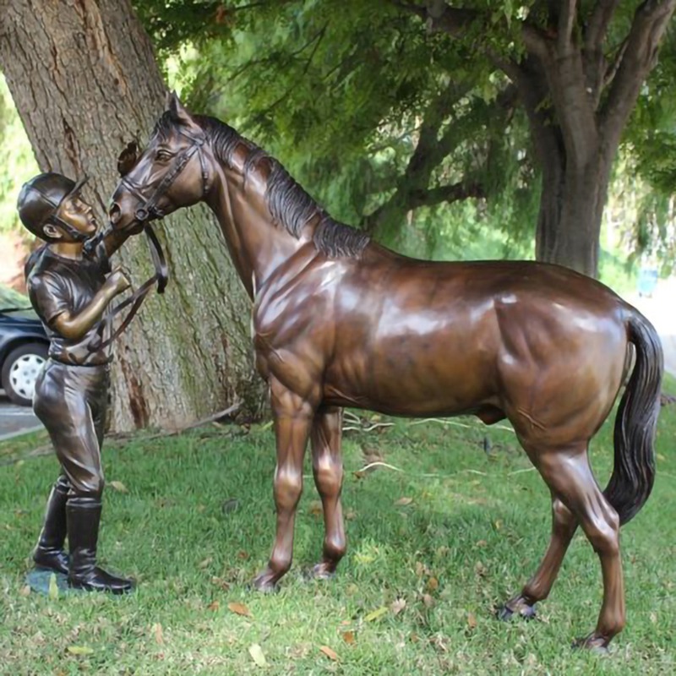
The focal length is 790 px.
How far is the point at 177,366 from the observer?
5957 mm

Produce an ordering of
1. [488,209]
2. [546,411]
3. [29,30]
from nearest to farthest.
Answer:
[546,411] → [29,30] → [488,209]

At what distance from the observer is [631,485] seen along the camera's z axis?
2.93 metres

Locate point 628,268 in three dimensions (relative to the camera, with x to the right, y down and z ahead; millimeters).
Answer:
(4046, -972, 10992)

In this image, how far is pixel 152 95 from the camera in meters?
5.73

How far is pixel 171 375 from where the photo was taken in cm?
596

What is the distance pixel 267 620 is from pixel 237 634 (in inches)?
5.8

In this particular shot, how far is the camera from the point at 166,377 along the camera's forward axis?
19.6 feet

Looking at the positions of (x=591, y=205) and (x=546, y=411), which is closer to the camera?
(x=546, y=411)

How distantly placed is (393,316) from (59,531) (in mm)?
1730

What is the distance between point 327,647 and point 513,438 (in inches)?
153

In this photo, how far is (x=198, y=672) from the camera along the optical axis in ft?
9.16

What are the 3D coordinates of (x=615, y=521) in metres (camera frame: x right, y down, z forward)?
(0.99, 0.65, 2.80)

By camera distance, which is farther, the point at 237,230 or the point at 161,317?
the point at 161,317

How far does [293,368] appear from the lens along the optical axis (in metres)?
3.06

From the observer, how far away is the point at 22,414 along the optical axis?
888cm

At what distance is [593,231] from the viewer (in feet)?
25.5

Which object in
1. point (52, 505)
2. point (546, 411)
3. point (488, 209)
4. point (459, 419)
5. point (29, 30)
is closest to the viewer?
point (546, 411)

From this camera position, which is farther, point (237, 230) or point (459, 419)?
point (459, 419)

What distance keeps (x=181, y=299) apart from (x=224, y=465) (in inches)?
55.0

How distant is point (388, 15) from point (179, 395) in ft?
12.7

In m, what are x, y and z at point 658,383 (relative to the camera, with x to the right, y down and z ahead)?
(1.15, 0.16, 2.82)

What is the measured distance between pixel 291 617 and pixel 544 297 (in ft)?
5.22
